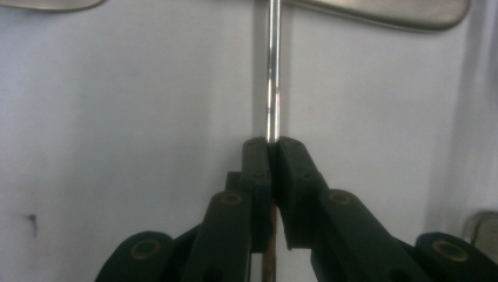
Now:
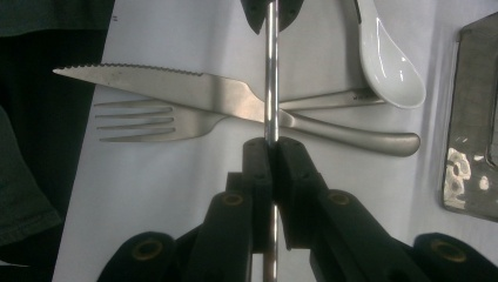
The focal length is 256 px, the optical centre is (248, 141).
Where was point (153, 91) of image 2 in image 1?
out of view
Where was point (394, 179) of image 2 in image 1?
[422, 71]
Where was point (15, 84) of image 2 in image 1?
out of view
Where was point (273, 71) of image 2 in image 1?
moved
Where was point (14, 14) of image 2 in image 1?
out of view
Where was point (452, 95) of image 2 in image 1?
out of view
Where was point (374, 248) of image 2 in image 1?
on the gripper
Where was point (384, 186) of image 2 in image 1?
[405, 83]
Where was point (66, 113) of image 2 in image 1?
out of view
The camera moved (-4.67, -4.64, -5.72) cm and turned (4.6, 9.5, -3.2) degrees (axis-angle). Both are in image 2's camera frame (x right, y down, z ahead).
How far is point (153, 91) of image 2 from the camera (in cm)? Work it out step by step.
Same point in image 1: out of view, so can't triangulate
Depth: about 13.5 cm
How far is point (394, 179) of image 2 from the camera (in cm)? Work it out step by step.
Same point in image 1: (422, 71)
Lens distortion: small
With the camera's turn undone = (422, 71) rotated by (-4.6, -9.5, 3.2) degrees = (366, 106)
Disparity in y = 106 - 179 = -73 px
Pixels from centre = 106 - 141 = -35 px
Depth = (focal length * move down - pixels from centre * move ahead) / disparity = (256 * (-4.64) - (-35) * (-5.72)) / (-73) = (-1187.84 - 200.2) / (-73) = -1388.04 / (-73) = 19.0 cm
